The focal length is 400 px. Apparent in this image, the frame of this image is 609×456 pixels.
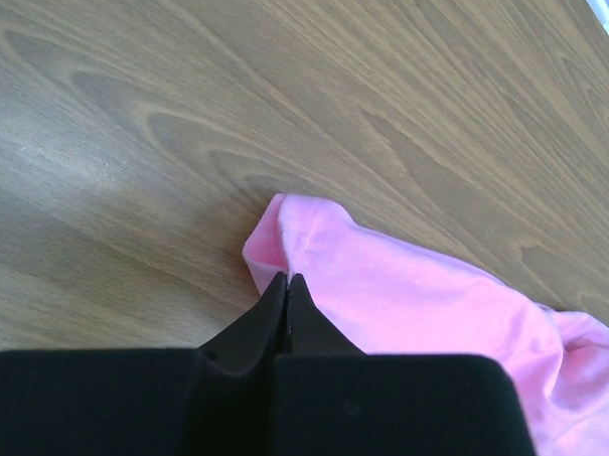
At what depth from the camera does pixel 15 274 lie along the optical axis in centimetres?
17.0

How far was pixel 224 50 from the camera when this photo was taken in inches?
8.19

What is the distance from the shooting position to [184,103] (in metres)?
0.200

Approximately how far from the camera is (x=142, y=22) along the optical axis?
0.622ft

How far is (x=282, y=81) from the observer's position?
0.223 m

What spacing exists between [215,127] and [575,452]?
0.388 m

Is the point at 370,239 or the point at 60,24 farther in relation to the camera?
the point at 370,239

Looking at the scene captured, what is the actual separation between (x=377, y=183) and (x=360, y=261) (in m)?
0.053

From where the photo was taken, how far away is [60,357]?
3.3cm

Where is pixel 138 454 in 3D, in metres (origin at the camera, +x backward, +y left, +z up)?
(-0.028, 0.012, -0.017)

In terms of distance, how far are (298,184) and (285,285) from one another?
0.109 m

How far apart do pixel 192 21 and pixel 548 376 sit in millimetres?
352

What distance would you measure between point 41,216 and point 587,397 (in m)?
0.405

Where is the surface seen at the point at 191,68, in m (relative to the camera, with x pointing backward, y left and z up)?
(-0.201, 0.057, 0.081)

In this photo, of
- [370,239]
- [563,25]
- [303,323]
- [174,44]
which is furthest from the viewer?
[563,25]

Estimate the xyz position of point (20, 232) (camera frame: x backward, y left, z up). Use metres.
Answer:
(-0.171, 0.124, -0.002)

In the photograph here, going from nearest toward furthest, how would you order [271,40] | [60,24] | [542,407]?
[60,24]
[271,40]
[542,407]

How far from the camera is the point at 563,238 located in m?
0.354

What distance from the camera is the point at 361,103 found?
24.8cm

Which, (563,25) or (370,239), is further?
(563,25)

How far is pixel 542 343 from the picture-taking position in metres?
0.307

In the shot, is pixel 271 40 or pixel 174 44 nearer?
pixel 174 44

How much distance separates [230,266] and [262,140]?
2.81 inches
